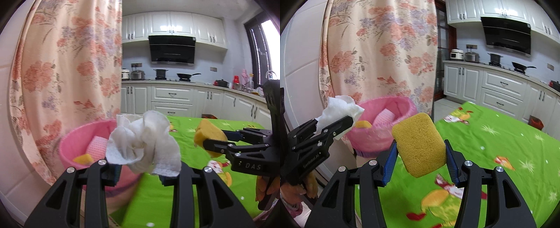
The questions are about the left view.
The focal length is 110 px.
Tell me the distance between the camera and the floral curtain at (61, 70).
11.6 inches.
Compute the depth difference, the pink-lined trash bin at (79, 140) minus the yellow scrap at (83, 160).
3.1 inches.
how about the range hood at (171, 49), is it farther than 100 inches from the camera
(Y/N)
N.
is the crumpled white paper towel at (143, 144) closer than 7 inches to the camera
(Y/N)
Y.
What's the depth to the pink cloth at (97, 147)?
12.7 inches.
